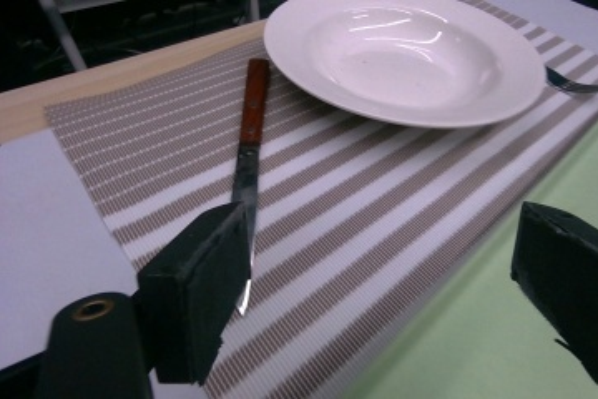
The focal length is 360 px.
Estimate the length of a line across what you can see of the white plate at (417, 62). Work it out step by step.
Physical size ≈ 19.6 cm
Edges: (274, 64), (542, 64)
Size in pixels = 542 − 274 = 268 px
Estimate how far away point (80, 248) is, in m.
0.174
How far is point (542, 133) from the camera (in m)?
0.269
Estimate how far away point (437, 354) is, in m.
0.154
